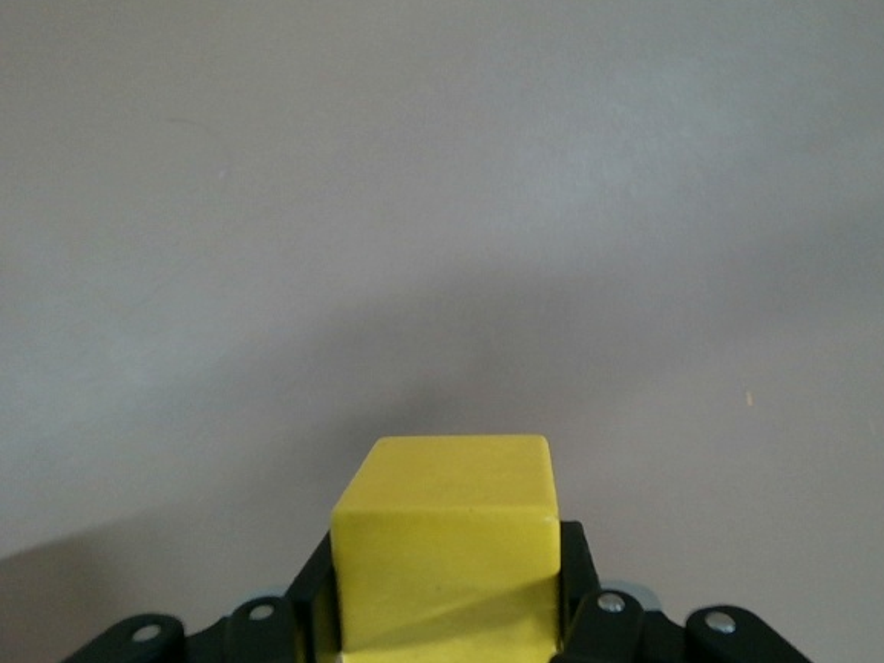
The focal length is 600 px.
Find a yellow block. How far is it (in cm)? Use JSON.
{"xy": [445, 530], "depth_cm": 12.5}
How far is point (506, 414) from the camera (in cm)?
40.1
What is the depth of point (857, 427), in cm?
38.5
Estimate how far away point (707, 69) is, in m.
0.356
